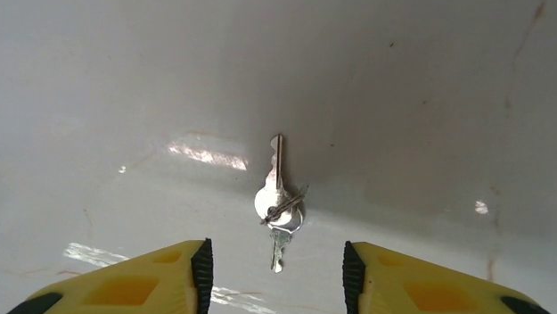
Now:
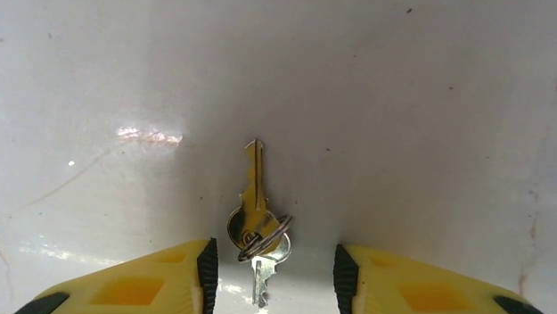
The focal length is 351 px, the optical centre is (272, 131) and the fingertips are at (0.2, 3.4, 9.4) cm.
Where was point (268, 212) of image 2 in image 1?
[285, 192]
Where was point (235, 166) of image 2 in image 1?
[262, 155]
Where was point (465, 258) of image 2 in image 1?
[445, 244]
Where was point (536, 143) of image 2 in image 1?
[494, 148]
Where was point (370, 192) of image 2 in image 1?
[365, 180]
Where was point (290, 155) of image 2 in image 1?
[303, 148]
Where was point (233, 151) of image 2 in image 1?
[262, 142]
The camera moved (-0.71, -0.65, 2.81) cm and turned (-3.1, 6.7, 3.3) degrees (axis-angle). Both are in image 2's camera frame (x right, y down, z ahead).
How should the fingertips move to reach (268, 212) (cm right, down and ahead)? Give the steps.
Same point in image 1: (285, 192)
Lens distortion: small
Corrected for the turn = (285, 192) rotated by (3.1, -6.7, -3.3) degrees = (247, 173)
Shift in y = 173 - 212 = -39 px
Pixels from centre = 173 - 131 = 42 px
Depth = (focal length * move down - pixels from centre * move ahead) / shift = (351 * (-0.65) - 42 * 2.81) / (-39) = (-228.15 - 118.02) / (-39) = -346.17 / (-39) = 8.9 cm
Right of the camera = (x - centre x) * depth / focal length = (268 - 272) * 8.9 / 351 = -0.1 cm
Down from the camera = (y - centre y) * depth / focal length = (212 - 131) * 8.9 / 351 = 2.1 cm
Offset = (right, down, depth) - fingertips = (-0.1, 2.1, 8.9) - (0.2, 3.4, 9.4) = (-0.3, -1.3, -0.5) cm
Is that point where the fingertips would close? maybe
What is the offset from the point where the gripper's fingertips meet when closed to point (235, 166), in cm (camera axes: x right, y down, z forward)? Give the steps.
Same point in image 1: (262, 155)
Lens distortion: small
Corrected for the turn = (262, 155) rotated by (3.1, -6.7, -3.3) degrees = (222, 138)
Shift in y = 138 - 166 = -28 px
Pixels from centre = 138 - 131 = 7 px
Depth = (focal length * move down - pixels from centre * move ahead) / shift = (351 * (-0.65) - 7 * 2.81) / (-28) = (-228.15 - 19.67) / (-28) = -247.82 / (-28) = 8.9 cm
Right of the camera = (x - centre x) * depth / focal length = (235 - 272) * 8.9 / 351 = -0.9 cm
Down from the camera = (y - centre y) * depth / focal length = (166 - 131) * 8.9 / 351 = 0.9 cm
Offset = (right, down, depth) - fingertips = (-0.9, 0.9, 8.9) - (0.2, 3.4, 9.4) = (-1.1, -2.5, -0.5) cm
Is that point where the fingertips would close? no
